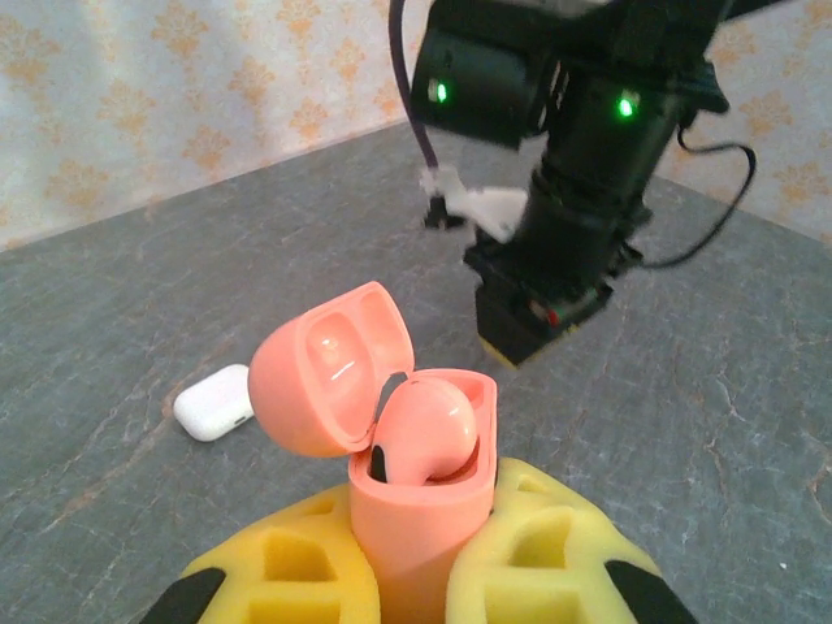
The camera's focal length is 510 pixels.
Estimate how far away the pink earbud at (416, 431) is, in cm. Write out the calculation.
Actual size: about 1.4 cm
Opposite edges: (376, 428), (476, 436)
Apparent size = sqrt((476 - 376)^2 + (436 - 428)^2) = 100 px
Depth = focal length * actual size / apparent size = 510 * 1.4 / 100 = 7.1 cm
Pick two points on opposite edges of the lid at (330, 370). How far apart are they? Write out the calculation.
Actual size: about 2.1 cm
Opposite edges: (303, 315), (368, 445)
Apparent size = sqrt((368 - 303)^2 + (445 - 315)^2) = 145 px
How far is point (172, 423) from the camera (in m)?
0.35
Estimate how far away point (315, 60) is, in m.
0.63
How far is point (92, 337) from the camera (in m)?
0.41
